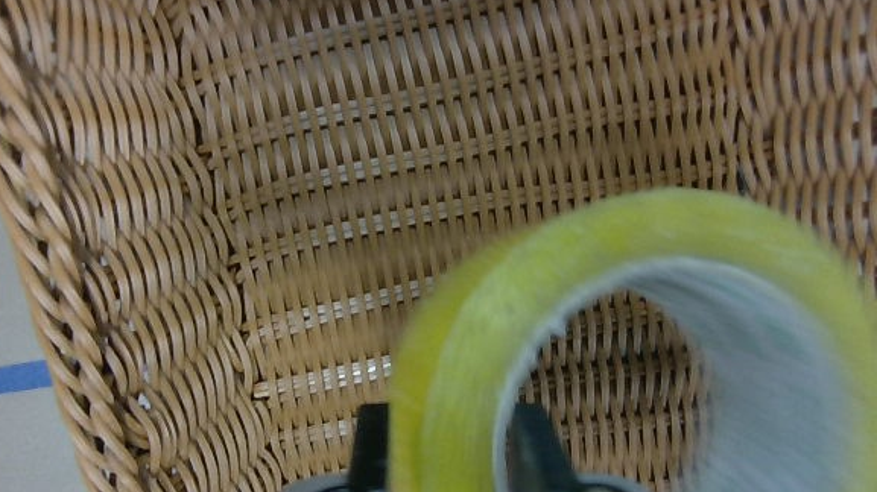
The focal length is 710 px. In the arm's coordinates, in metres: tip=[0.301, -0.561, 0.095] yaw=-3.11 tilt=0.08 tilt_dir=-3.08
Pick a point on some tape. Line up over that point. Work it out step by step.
Tape: at (777, 313)
Going straight down, the gripper lands at: (454, 444)
Gap right in the picture ~ 0.074 m
Gap up in the picture ~ 0.027 m
Picture right, in the arm's axes = (cos(yaw), sin(yaw)) = (cos(-3.11), sin(-3.11)) = (-1.000, -0.032)
Picture up, in the arm's axes = (-sin(yaw), cos(yaw)) = (0.032, -1.000)
Move = gap right * picture right + gap up * picture up = 0.074 * (-1.000, -0.032) + 0.027 * (0.032, -1.000) = (-0.073, -0.029) m
Target = tip + move = (0.301, -0.561) + (-0.073, -0.029) = (0.228, -0.590) m
Distance to move = sqrt((-0.073)**2 + (-0.029)**2) = 0.079 m
Lined up before moving (within 0.02 m)? 0.079 >= 0.02, so no
